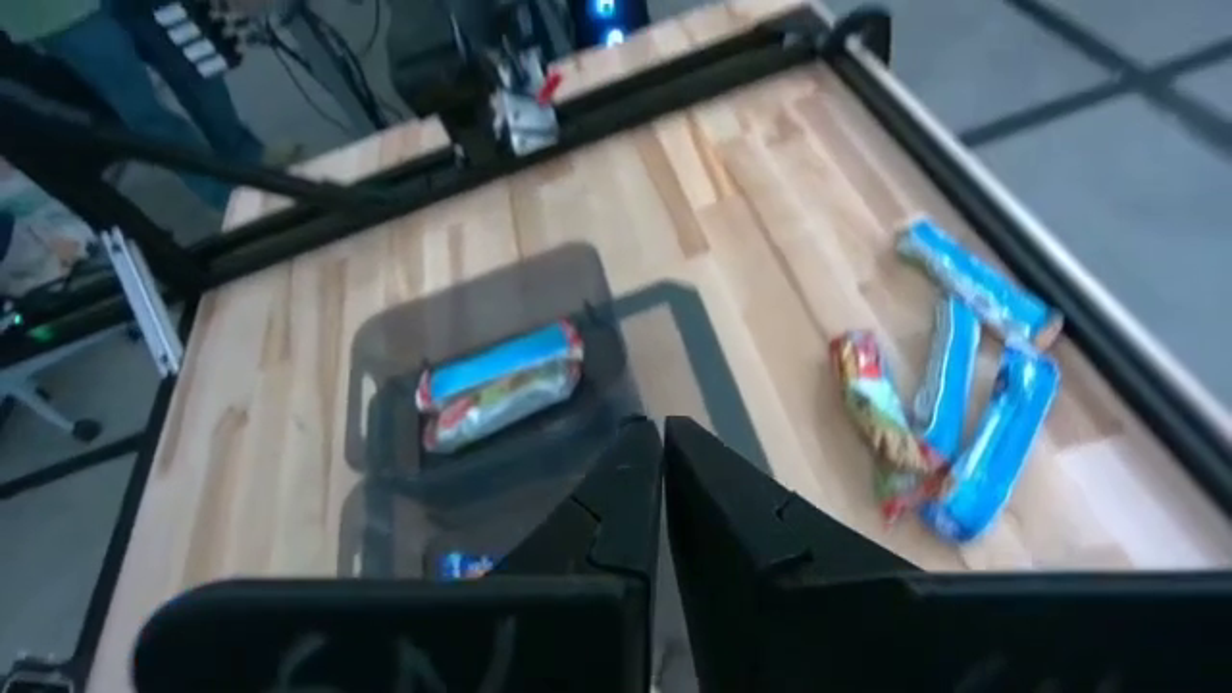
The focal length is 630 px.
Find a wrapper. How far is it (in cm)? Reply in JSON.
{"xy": [909, 478], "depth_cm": 35.7}
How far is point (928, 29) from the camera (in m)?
1.964
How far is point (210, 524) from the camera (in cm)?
50.5
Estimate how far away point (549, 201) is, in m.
0.626
